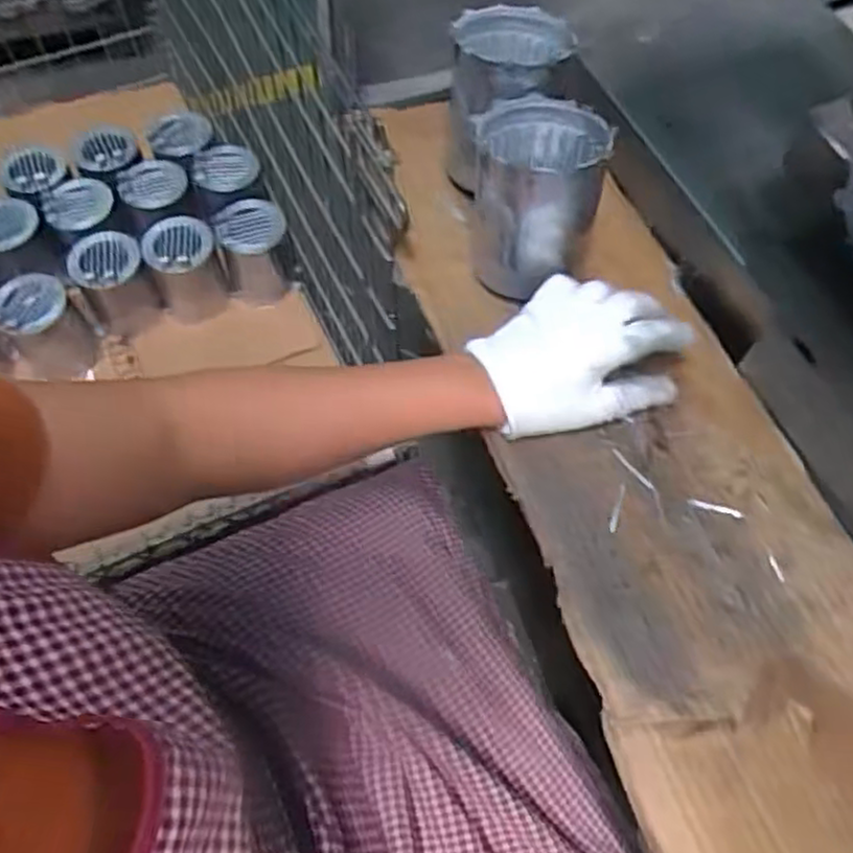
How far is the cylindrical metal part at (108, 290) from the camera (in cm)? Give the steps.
Edges: (94, 233), (135, 336)
True span ≈ 14.5 cm
Span in pixels = √((135 - 94)² + (336 - 233)²) = 111 px
Focal length ≈ 770 px
Distance from the camera = focal length × true span / span in pixels = 770 × 14.5 / 111 = 100.6 cm
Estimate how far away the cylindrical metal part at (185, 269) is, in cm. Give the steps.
Edges: (169, 217), (199, 321)
True span ≈ 14.4 cm
Span in pixels = √((199 - 169)² + (321 - 217)²) = 108 px
Distance from the camera = focal length × true span / span in pixels = 770 × 14.4 / 108 = 102.7 cm
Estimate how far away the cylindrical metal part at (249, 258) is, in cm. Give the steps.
Edges: (241, 200), (274, 302)
True span ≈ 14.4 cm
Span in pixels = √((274 - 241)² + (302 - 200)²) = 107 px
Distance from the camera = focal length × true span / span in pixels = 770 × 14.4 / 107 = 103.6 cm
